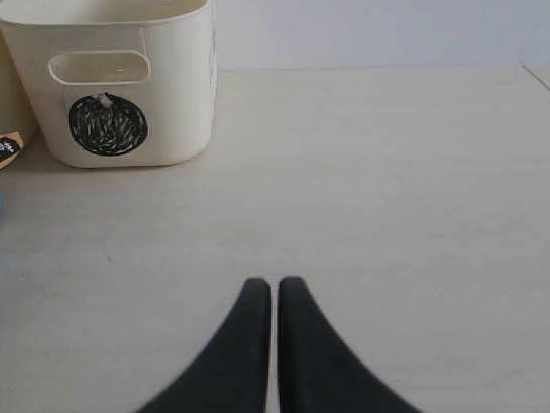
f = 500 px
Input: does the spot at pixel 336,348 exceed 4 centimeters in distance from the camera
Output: yes
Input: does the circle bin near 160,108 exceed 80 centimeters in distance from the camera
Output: no
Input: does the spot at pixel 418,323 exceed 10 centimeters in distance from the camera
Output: yes
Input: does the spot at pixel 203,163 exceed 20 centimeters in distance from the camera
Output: yes
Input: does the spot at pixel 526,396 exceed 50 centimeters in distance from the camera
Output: no
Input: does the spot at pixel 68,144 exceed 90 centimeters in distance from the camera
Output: no
